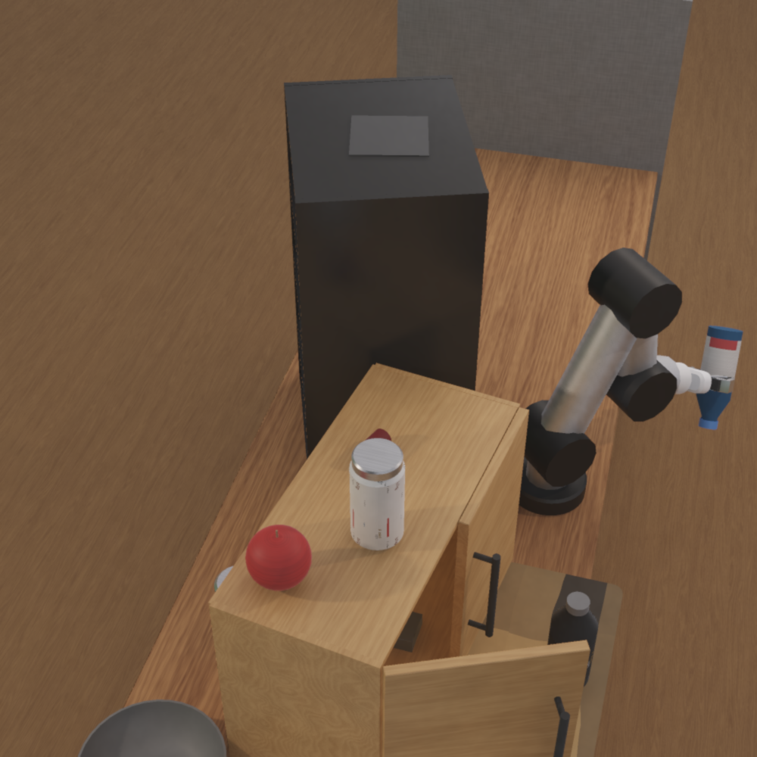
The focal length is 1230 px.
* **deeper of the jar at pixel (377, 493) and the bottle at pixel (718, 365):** bottle
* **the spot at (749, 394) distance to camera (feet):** 10.1
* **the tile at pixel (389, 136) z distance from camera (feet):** 5.5
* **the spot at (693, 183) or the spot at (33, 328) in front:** spot at (33, 328)
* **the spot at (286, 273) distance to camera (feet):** 11.4
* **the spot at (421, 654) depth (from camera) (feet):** 5.6
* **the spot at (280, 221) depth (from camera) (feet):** 12.1
